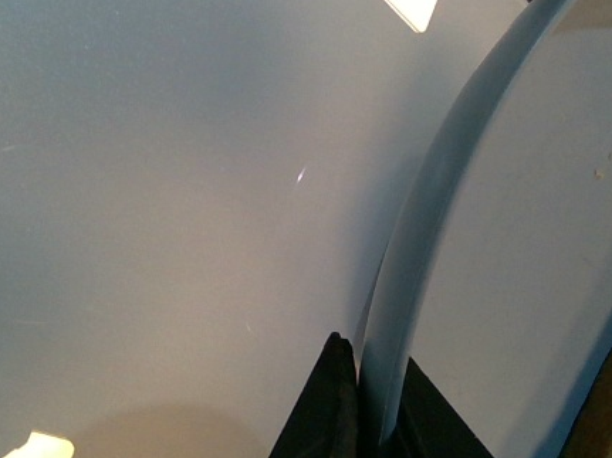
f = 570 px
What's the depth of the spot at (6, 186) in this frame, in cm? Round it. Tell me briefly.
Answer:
Maybe 32 cm.
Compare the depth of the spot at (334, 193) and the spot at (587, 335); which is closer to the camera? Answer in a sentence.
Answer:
The spot at (587, 335) is nearer.
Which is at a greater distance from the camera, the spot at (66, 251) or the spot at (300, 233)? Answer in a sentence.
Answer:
My answer is the spot at (300, 233).
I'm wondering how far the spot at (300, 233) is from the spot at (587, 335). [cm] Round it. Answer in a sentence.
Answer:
It comes to 31 cm.
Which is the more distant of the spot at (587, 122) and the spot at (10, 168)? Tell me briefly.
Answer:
The spot at (10, 168), by depth.
